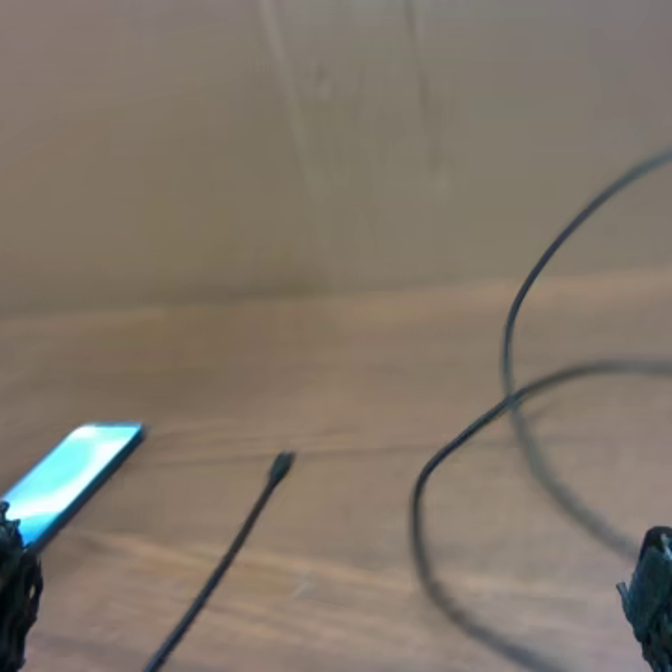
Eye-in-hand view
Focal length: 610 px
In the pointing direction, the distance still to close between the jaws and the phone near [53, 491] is 28.6 centimetres.
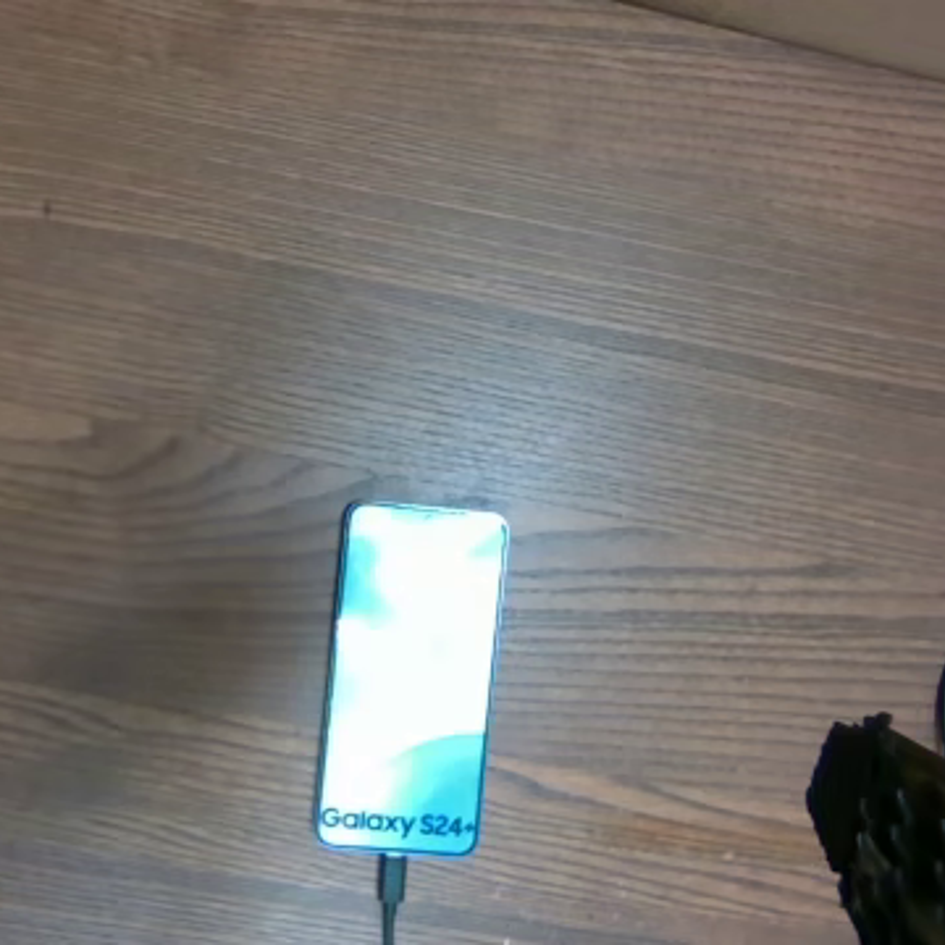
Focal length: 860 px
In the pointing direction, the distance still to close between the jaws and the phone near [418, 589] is 25.8 centimetres.
